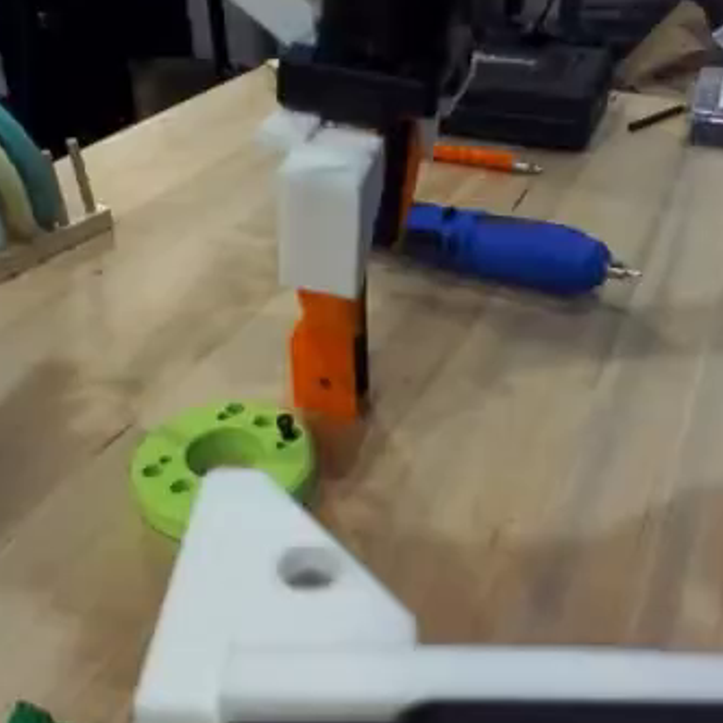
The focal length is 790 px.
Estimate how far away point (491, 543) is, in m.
0.37
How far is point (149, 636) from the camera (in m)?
0.33
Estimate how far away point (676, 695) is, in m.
0.10
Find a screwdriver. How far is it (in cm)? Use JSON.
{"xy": [525, 253], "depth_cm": 53.8}
